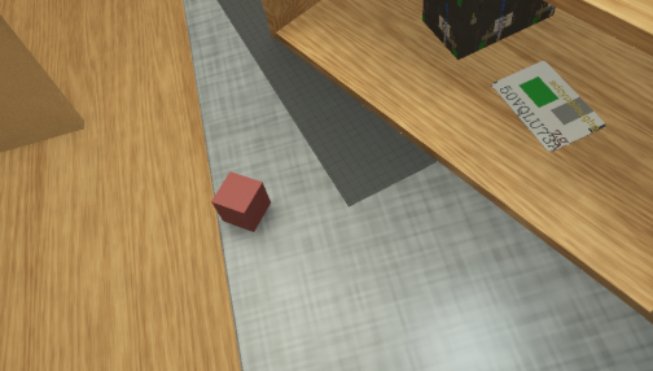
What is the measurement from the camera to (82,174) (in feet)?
4.606

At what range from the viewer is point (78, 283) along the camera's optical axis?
1226mm

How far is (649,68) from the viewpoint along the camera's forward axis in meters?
0.483

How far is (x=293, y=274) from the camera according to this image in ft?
1.419

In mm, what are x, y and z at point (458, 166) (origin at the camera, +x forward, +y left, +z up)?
(455, -107, 14)

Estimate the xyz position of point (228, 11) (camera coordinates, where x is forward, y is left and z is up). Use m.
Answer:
(0.621, 0.108, 0.188)

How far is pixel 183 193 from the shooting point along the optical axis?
1.325 m

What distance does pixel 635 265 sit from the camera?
1.273 ft

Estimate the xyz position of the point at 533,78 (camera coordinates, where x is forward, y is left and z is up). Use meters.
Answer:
(0.494, -0.179, 0.092)

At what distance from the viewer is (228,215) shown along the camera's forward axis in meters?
0.453

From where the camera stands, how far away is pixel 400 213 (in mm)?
450

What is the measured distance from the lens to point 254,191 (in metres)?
0.444
